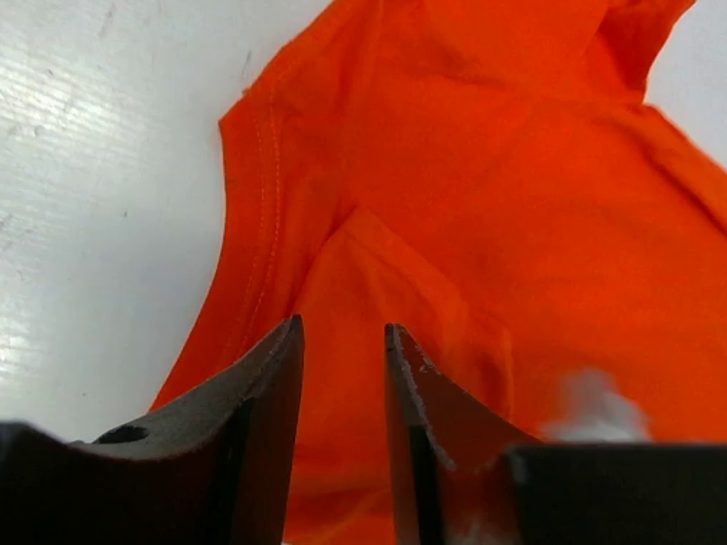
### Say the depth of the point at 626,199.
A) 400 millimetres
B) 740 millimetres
A

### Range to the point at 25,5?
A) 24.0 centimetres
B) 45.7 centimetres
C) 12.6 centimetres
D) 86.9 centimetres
A

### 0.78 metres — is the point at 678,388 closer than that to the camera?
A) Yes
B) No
A

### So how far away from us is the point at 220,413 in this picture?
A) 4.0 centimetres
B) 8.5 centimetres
B

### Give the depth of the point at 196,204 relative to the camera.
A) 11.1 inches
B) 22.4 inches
A

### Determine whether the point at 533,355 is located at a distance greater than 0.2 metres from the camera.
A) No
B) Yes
B

